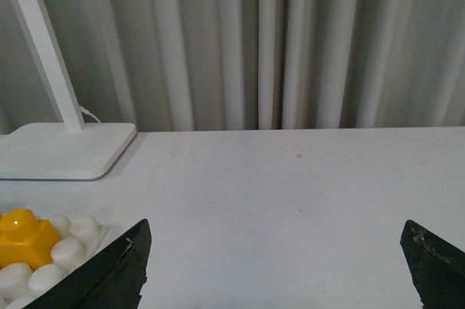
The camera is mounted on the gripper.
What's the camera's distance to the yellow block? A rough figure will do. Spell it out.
Twenty-six centimetres.

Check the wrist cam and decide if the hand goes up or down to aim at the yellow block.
Down.

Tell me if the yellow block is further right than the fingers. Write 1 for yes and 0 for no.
0

